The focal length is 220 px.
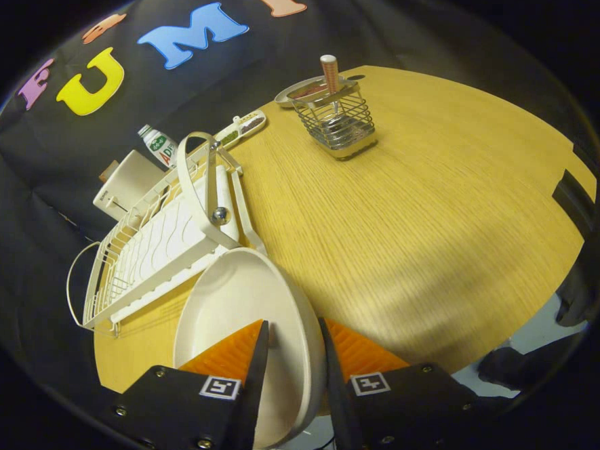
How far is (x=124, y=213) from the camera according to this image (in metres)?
0.39

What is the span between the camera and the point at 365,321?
0.426ft

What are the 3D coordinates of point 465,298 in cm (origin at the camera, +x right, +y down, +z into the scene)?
(10.7, 5.2, 10.6)

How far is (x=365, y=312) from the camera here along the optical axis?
5.29 inches

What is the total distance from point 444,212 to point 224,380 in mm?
190

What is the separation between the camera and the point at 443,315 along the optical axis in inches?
4.22

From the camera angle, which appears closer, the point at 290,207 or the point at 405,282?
the point at 405,282

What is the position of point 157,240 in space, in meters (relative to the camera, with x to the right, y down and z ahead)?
(-0.263, 0.029, 0.350)

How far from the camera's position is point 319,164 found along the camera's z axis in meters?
0.27

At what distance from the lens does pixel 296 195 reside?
25.2 cm

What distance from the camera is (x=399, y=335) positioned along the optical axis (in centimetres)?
11.3

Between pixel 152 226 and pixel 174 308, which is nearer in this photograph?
pixel 174 308

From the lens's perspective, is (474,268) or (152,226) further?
(152,226)

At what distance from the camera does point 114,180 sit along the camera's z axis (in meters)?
0.35

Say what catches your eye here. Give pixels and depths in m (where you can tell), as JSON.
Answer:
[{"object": "basket", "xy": [337, 121], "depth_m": 0.228}, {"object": "plate", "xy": [239, 308]}, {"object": "spoon", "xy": [329, 73]}]

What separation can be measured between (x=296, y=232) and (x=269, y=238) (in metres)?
0.03

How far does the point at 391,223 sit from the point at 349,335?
4.22 inches

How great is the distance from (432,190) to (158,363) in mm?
372
